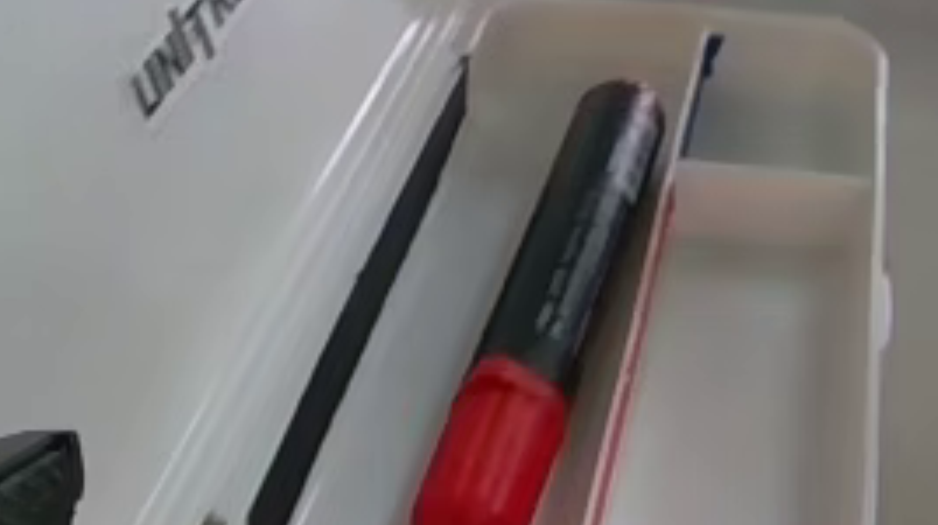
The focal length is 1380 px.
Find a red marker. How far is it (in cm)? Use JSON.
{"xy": [502, 439], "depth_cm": 17.9}
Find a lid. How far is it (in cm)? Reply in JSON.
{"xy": [36, 141], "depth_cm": 16.1}
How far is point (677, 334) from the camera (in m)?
0.209
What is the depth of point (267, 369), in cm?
19.6
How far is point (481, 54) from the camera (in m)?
0.268
